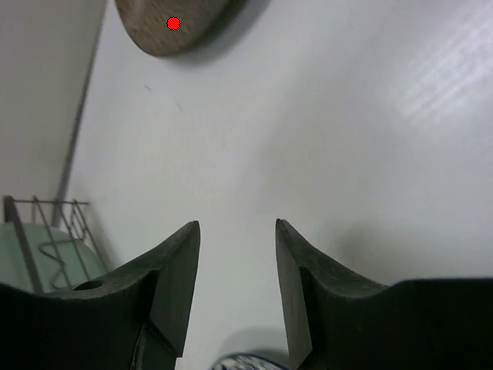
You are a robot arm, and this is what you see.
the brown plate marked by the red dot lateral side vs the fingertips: Left.
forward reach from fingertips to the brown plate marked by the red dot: 0.19 meters.
